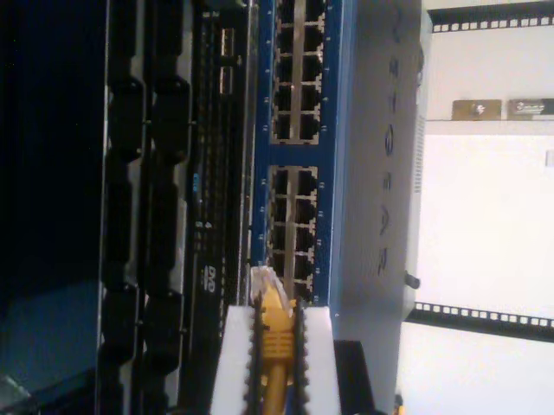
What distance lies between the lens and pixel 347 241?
0.931 feet

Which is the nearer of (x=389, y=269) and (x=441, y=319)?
(x=389, y=269)

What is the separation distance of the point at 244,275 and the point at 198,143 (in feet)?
0.235

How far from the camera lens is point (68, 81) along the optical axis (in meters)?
0.403

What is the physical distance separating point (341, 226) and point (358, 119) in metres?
0.061

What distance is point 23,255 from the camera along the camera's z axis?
15.21 inches

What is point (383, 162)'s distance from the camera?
35.3 cm

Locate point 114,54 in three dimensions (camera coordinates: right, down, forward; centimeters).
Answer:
(-9.0, -8.1, 28.4)

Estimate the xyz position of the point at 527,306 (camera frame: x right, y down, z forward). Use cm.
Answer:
(42.9, 17.8, 93.4)

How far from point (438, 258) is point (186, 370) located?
2.551 ft

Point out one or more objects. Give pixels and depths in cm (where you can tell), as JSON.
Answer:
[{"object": "yellow cable", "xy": [274, 346]}, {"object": "blue switch", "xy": [295, 155], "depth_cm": 26.3}]

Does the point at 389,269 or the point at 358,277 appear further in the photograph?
the point at 389,269

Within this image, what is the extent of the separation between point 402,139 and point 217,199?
0.191 meters

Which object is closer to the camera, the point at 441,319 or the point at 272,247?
the point at 272,247

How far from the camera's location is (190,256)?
0.275 m

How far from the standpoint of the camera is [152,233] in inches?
11.01

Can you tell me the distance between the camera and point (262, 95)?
266 millimetres

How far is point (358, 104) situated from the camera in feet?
0.937
